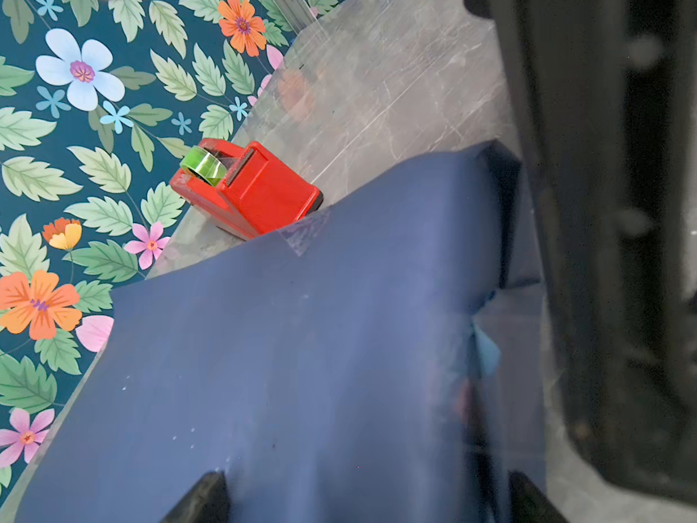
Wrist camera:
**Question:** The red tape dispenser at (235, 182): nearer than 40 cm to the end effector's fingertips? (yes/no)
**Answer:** yes

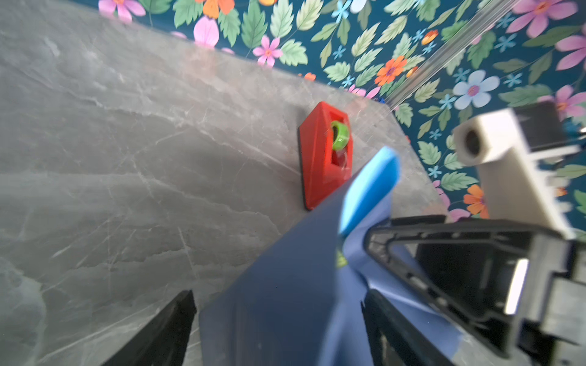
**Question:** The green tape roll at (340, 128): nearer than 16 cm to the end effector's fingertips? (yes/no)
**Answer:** no

